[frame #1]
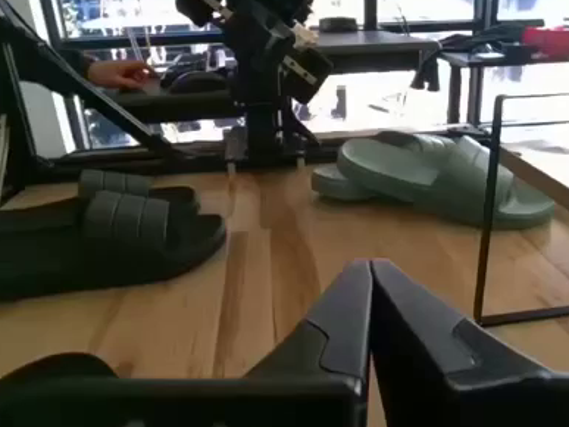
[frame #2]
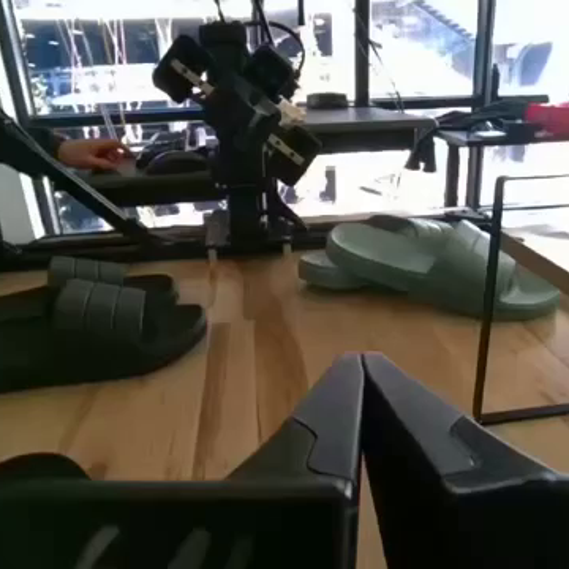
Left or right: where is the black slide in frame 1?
left

